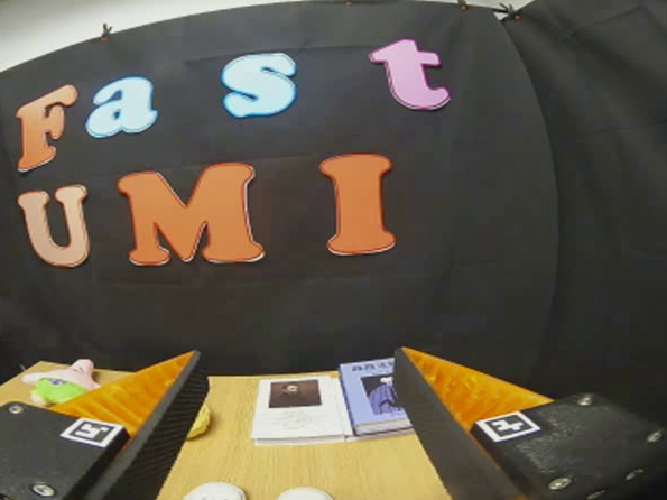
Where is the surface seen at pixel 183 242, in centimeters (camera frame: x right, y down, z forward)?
(-37.9, -1.8, 87.6)

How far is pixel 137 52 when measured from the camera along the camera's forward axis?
0.792 m

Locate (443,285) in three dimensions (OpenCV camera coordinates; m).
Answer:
(0.294, 0.110, 0.947)

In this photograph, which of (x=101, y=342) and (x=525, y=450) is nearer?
(x=525, y=450)

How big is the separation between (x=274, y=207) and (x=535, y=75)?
2.989 feet

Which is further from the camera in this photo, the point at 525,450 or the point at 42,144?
the point at 42,144

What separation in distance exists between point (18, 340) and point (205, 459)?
886mm

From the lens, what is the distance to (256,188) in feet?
2.855

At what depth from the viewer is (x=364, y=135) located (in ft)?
2.868

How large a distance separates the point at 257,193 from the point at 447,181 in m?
0.488

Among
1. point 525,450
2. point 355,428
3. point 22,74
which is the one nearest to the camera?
point 525,450

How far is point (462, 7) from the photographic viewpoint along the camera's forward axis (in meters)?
0.854

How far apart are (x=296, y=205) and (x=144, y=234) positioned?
41.0cm

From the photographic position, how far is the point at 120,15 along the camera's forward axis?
0.870 m

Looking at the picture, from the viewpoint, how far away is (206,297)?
90.2 centimetres

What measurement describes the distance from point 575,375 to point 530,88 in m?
1.029

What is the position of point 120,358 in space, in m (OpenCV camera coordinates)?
(-0.615, 0.378, 0.907)

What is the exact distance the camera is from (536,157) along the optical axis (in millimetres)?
911

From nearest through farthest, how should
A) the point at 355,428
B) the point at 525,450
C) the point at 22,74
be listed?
the point at 525,450 → the point at 355,428 → the point at 22,74

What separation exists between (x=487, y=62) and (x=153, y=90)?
95.1cm

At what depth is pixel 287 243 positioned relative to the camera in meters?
0.899

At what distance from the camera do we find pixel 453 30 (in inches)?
33.96

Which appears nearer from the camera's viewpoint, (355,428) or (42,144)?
(355,428)
